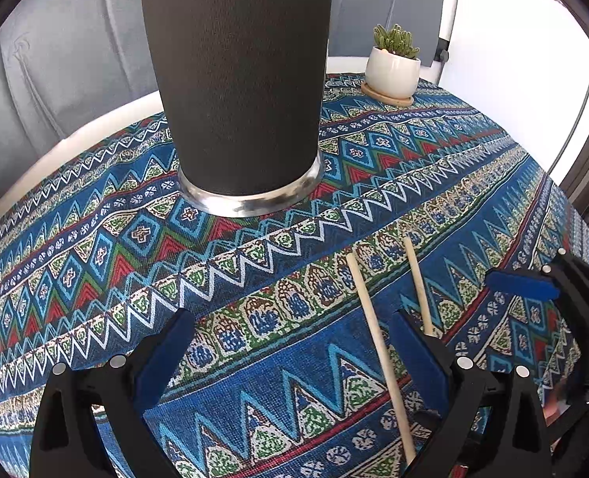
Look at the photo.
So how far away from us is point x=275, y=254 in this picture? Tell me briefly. The camera is 13.7cm from point x=275, y=254.
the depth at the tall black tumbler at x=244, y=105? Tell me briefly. The depth is 10.2cm.
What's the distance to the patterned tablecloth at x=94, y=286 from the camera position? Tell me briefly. Around 11.7cm.
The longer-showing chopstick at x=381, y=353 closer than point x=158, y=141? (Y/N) Y
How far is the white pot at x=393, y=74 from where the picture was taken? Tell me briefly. Around 24.9cm.
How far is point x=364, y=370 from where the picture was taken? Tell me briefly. It's 10.1cm away.
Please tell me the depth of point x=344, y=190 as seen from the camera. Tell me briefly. The depth is 17.0cm.
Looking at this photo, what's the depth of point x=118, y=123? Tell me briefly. Close to 29.1cm.
